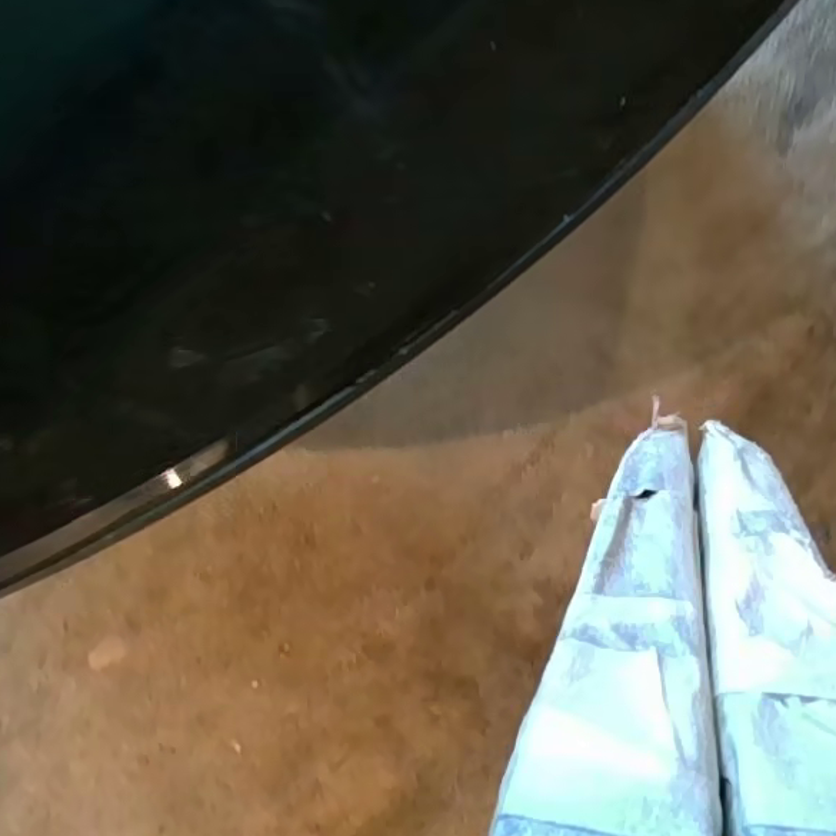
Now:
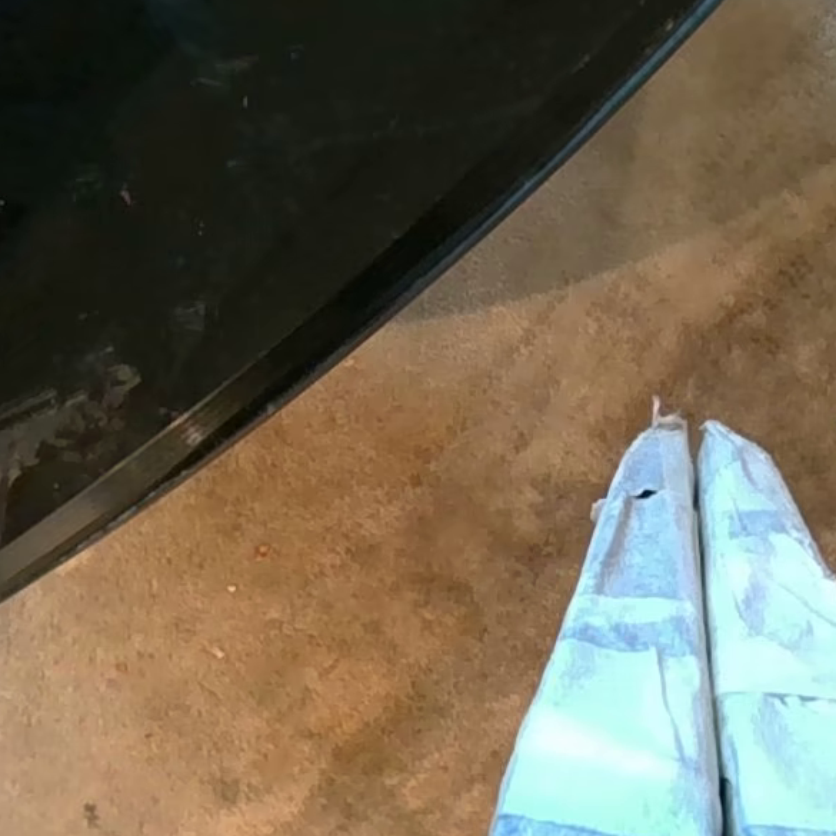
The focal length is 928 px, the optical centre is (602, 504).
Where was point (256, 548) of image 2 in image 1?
[280, 646]
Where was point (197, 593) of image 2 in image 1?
[222, 689]
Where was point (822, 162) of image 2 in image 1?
[784, 313]
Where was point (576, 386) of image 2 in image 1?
[575, 500]
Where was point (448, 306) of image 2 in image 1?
[464, 430]
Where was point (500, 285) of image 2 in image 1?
[511, 413]
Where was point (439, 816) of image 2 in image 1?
out of view
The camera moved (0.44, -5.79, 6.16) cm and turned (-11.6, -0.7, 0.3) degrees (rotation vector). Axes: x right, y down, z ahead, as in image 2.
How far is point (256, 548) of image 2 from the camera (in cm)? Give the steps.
Match in image 1: (280, 646)
Lens distortion: small
Corrected for the turn = (280, 646) rotated by (11.6, 0.7, -0.3) degrees = (296, 458)
Disparity in y = 458 - 548 = -90 px
Pixels from centre = 458 - 504 = -46 px
Depth = (focal length * move down - pixels from centre * move ahead) / disparity = (928 * (-5.79) - (-46) * 6.16) / (-90) = (-5373.12 - (-283.36)) / (-90) = -5089.76 / (-90) = 56.6 cm
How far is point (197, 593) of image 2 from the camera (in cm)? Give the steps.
Match in image 1: (222, 689)
Lens distortion: small
Corrected for the turn = (222, 689) rotated by (11.6, 0.7, -0.3) degrees = (243, 500)
Disparity in y = 500 - 593 = -93 px
Pixels from centre = 500 - 504 = -4 px
Depth = (focal length * move down - pixels from centre * move ahead) / disparity = (928 * (-5.79) - (-4) * 6.16) / (-93) = (-5373.12 - (-24.64)) / (-93) = -5348.48 / (-93) = 57.5 cm
